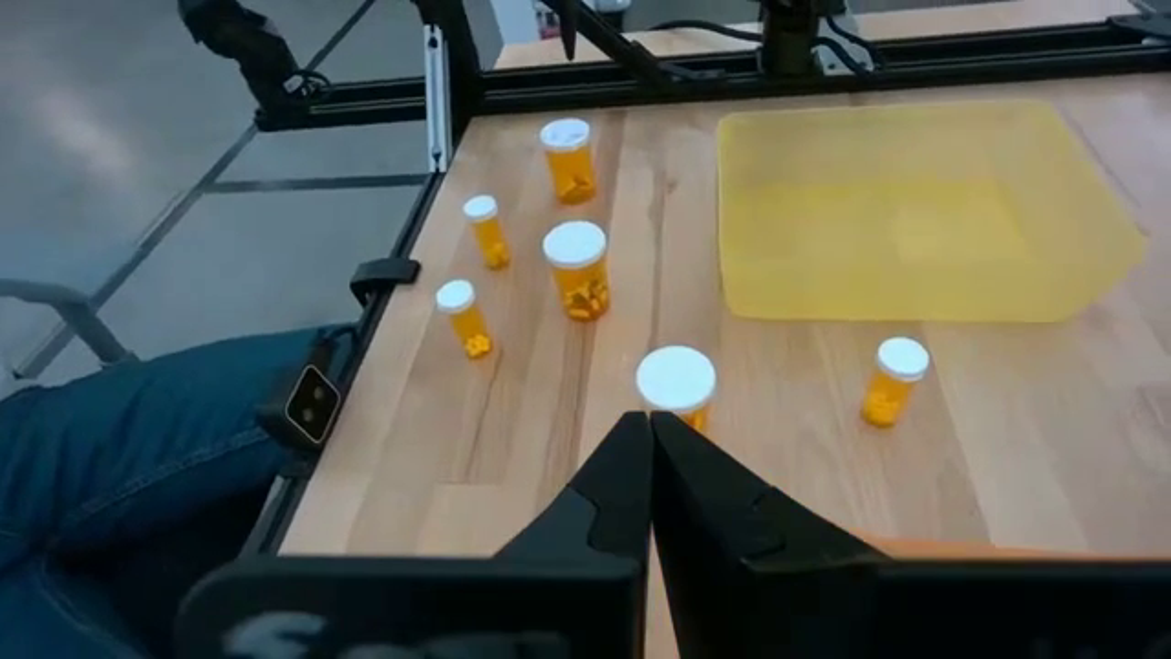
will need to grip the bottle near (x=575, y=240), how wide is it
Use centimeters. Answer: 3.7
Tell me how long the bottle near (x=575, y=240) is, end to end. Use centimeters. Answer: 7.5
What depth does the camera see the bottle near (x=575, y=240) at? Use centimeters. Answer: 42.7
